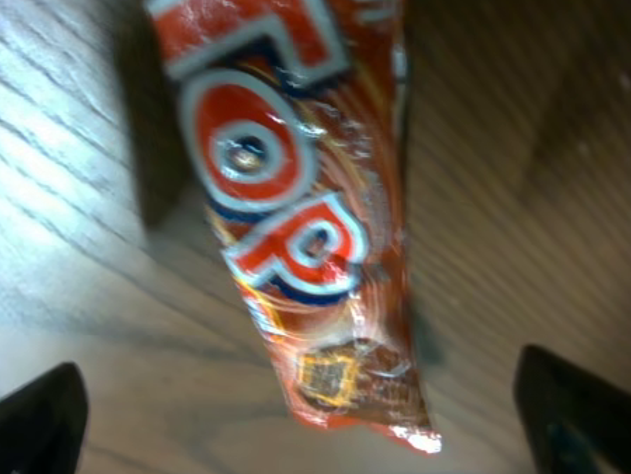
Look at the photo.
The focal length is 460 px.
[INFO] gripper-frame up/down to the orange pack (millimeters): up: 67
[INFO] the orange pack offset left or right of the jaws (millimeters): left: 1
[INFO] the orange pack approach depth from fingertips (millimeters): 8
